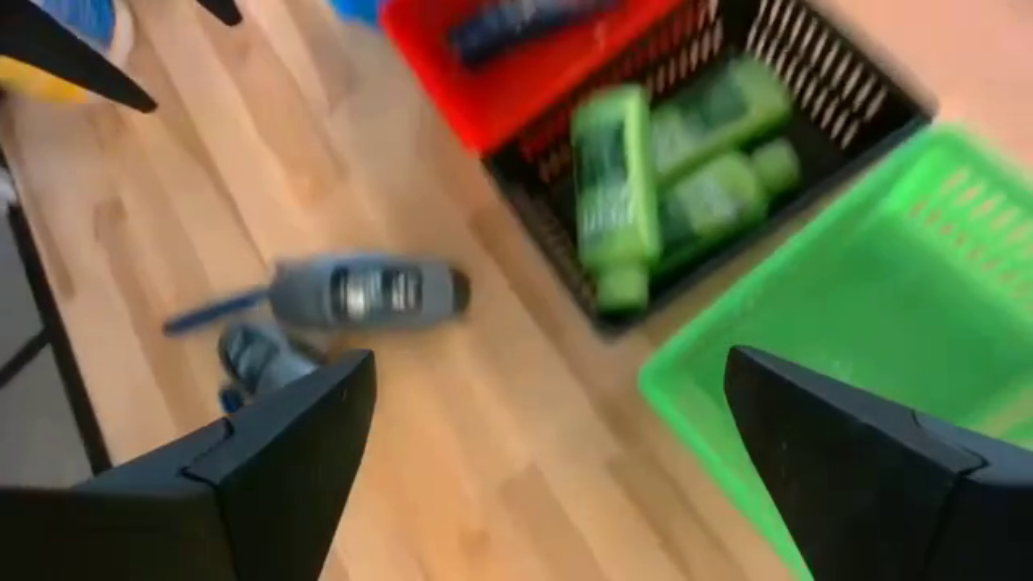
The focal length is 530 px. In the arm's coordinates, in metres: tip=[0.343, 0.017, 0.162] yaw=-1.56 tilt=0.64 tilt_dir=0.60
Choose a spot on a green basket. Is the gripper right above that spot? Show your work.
Green basket: at (888, 300)
Going straight down, the gripper lands at: (646, 376)
Gap right in the image ≈ 0.100 m
Gap up in the image ≈ 0.034 m
Image right, in the arm's axes = (cos(yaw), sin(yaw)) = (cos(-1.56), sin(-1.56)) = (0.011, -1.000)
Image up, in the arm's axes = (-sin(yaw), cos(yaw)) = (1.000, 0.011)
Move = gap right · image right + gap up · image up = 0.100 · (0.011, -1.000) + 0.034 · (1.000, 0.011) = (0.035, -0.100) m
Target = tip + move = (0.343, 0.017) + (0.035, -0.100) = (0.378, -0.083) m
Length of the move = √(0.035² + (-0.100)²) = 0.106 m
Lined up (within 0.02 m)? 0.106 ≥ 0.02, so no
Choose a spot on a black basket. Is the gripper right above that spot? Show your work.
Black basket: at (859, 115)
Going straight down, the gripper lands at: (646, 376)
Gap right in the image ≈ 0.090 m
Gap up in the image ≈ 0.111 m
Image right, in the arm's axes = (cos(yaw), sin(yaw)) = (cos(-1.56), sin(-1.56)) = (0.011, -1.000)
Image up, in the arm's axes = (-sin(yaw), cos(yaw)) = (1.000, 0.011)
Move = gap right · image right + gap up · image up = 0.090 · (0.011, -1.000) + 0.111 · (1.000, 0.011) = (0.112, -0.089) m
Target = tip + move = (0.343, 0.017) + (0.112, -0.089) = (0.455, -0.072) m
Length of the move = √(0.112² + (-0.089)²) = 0.143 m
Lined up (within 0.02 m)? 0.143 ≥ 0.02, so no
